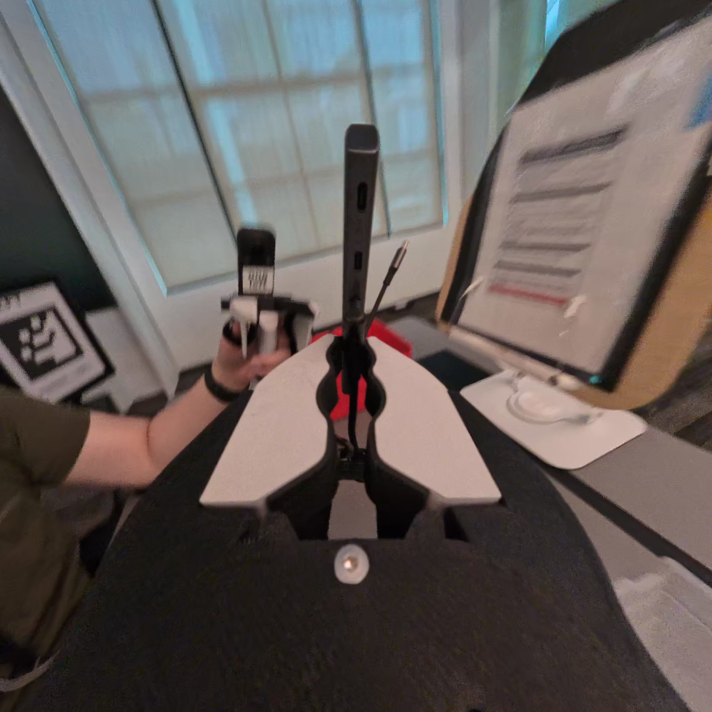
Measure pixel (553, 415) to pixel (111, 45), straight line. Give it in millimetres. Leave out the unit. 3400
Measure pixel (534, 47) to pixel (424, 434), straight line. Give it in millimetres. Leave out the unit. 4769
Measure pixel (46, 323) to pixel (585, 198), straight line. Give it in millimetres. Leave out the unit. 1140
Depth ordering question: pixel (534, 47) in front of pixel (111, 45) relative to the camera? no
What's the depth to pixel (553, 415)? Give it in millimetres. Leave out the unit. 463
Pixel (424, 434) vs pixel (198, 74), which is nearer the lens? pixel (424, 434)
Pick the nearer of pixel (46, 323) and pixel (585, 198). pixel (585, 198)
